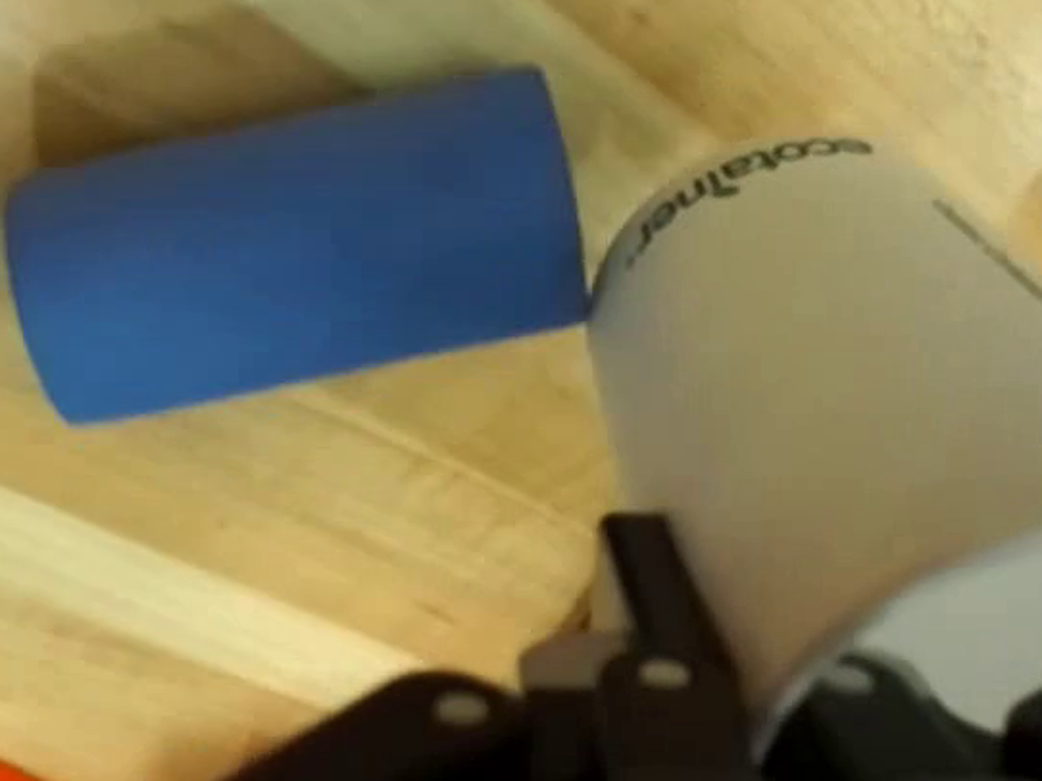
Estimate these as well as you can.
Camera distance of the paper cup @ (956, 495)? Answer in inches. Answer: approximately 4.9 in
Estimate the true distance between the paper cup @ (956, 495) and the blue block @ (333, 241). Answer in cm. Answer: approximately 8.7 cm
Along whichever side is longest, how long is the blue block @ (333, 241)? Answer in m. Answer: approximately 0.073 m
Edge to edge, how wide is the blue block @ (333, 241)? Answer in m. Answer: approximately 0.034 m
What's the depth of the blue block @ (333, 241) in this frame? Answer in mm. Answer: approximately 181 mm
